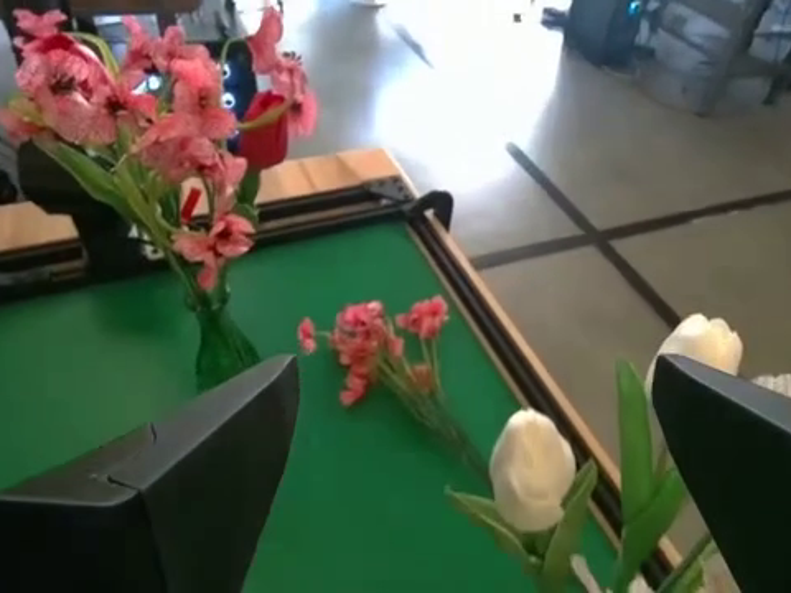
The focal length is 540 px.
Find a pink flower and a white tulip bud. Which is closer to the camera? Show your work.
Pink flower: at (425, 318), depth: about 59.8 cm
White tulip bud: at (531, 462), depth: about 17.4 cm
Comparison: 17.4 < 59.8
Closer: white tulip bud
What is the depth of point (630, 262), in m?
2.05
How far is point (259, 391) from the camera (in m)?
0.09
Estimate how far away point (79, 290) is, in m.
0.60
